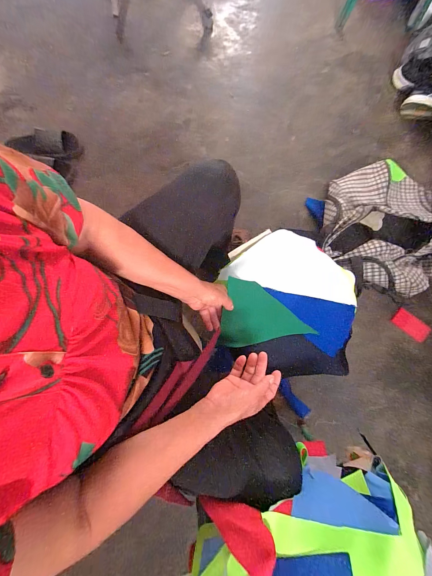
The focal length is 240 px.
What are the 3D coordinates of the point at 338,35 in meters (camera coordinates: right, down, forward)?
(0.553, -1.136, 1.084)

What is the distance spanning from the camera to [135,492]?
315 millimetres

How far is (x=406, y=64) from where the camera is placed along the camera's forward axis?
1025 millimetres

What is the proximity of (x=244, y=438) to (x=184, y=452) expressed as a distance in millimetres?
146

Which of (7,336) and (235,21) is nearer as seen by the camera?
(7,336)

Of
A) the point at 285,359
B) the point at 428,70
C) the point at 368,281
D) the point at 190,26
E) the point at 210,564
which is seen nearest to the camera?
the point at 210,564

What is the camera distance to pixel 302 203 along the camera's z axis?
3.112 ft

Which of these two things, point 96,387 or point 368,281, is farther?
point 368,281

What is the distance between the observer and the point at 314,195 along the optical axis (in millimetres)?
962

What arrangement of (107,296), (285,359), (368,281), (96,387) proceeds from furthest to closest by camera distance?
(368,281) → (285,359) → (107,296) → (96,387)

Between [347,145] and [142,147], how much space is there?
33.98 inches

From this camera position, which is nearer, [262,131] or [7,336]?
[7,336]

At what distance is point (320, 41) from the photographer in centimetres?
109.1

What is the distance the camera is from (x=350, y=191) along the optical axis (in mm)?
897

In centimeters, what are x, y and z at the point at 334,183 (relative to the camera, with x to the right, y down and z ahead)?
(45.1, -39.7, 91.9)

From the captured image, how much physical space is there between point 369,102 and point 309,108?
0.264 meters

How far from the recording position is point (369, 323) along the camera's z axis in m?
0.894

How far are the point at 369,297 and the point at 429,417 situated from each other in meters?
0.457

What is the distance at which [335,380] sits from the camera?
858 mm

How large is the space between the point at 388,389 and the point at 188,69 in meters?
1.512

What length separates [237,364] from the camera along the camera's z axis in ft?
1.477

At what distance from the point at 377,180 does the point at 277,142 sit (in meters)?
0.419

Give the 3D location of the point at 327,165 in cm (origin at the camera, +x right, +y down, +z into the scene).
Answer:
(46.1, -50.5, 99.5)
